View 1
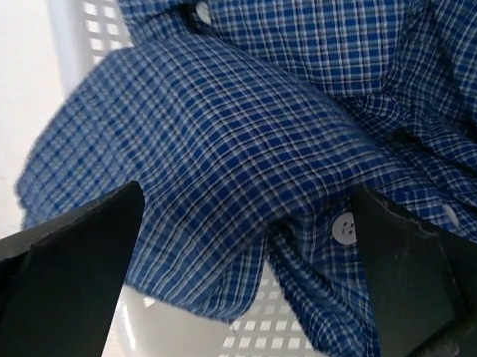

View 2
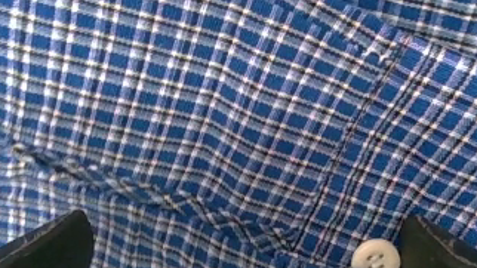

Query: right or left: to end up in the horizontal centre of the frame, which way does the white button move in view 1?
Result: Left
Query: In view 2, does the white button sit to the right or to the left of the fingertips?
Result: Right
